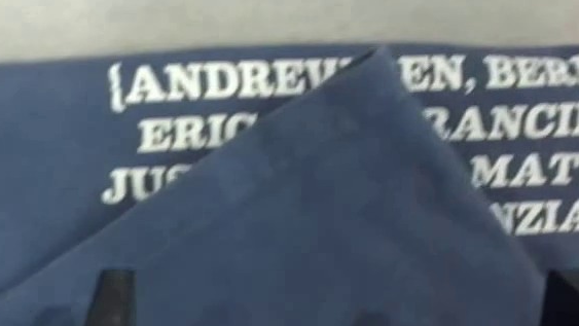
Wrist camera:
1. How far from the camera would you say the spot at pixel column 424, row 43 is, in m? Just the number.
0.236
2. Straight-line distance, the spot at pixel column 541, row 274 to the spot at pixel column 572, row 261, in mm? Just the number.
11
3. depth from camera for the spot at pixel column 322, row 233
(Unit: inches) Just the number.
8.9
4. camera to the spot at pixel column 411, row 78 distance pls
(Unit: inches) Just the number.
9.1
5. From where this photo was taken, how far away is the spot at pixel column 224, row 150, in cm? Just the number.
21.5
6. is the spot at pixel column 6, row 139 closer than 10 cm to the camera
no
